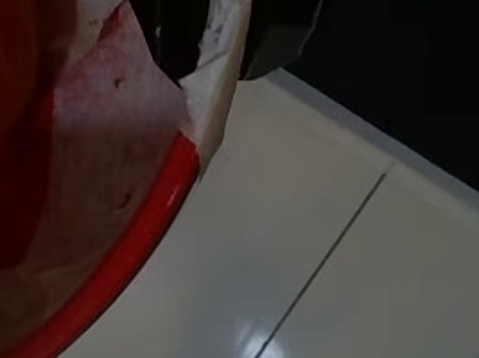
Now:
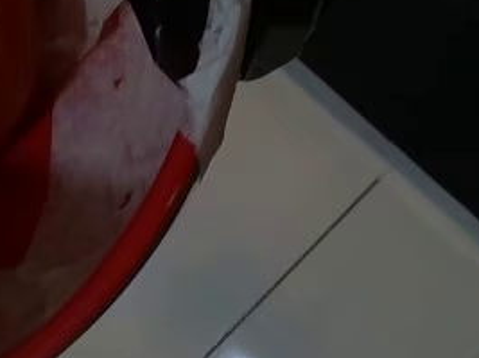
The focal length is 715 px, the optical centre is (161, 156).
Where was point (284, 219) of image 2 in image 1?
[301, 225]
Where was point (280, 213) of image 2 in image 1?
[297, 221]
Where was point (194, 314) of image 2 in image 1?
[231, 329]
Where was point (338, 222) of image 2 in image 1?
[352, 220]
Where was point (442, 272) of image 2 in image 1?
[458, 250]
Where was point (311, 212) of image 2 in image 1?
[325, 214]
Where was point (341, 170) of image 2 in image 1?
[348, 171]
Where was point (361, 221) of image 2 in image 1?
[374, 215]
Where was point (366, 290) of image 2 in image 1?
[390, 279]
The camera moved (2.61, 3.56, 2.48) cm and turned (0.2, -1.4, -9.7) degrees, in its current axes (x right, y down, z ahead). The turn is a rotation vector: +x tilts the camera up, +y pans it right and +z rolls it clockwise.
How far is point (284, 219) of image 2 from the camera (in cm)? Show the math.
In image 1: (301, 225)
Lens distortion: small
With the camera's turn undone = (301, 225) rotated by (-0.2, 1.4, 9.7) degrees = (305, 252)
Parallax in y = 252 − 219 = 33 px
Pixels from centre = 252 − 156 = 96 px
Depth = (focal length × move down − pixels from centre × move ahead) ÷ parallax = (715 × 3.56 − 96 × 2.48) ÷ 33 = (2545.4 − 238.08) ÷ 33 = 2307.32 ÷ 33 = 69.9 cm
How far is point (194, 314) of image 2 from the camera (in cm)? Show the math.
In image 1: (231, 329)
Lens distortion: small
With the camera's turn undone = (231, 329) rotated by (-0.2, 1.4, 9.7) degrees = (218, 343)
Parallax in y = 343 − 314 = 29 px
Pixels from centre = 343 − 156 = 187 px
Depth = (focal length × move down − pixels from centre × move ahead) ÷ parallax = (715 × 3.56 − 187 × 2.48) ÷ 29 = (2545.4 − 463.76) ÷ 29 = 2081.64 ÷ 29 = 71.8 cm
